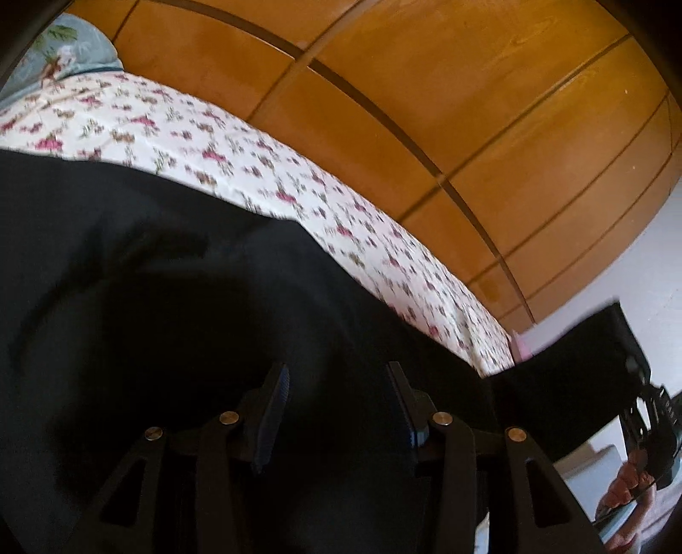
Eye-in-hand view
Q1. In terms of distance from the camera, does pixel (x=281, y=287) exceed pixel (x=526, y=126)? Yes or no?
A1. no

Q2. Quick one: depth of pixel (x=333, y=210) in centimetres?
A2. 35

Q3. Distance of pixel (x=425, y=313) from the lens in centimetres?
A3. 36

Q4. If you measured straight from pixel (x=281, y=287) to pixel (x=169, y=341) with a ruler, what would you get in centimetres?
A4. 8

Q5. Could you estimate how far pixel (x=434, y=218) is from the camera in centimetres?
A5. 59

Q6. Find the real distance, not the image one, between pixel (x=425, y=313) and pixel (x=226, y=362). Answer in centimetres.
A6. 31

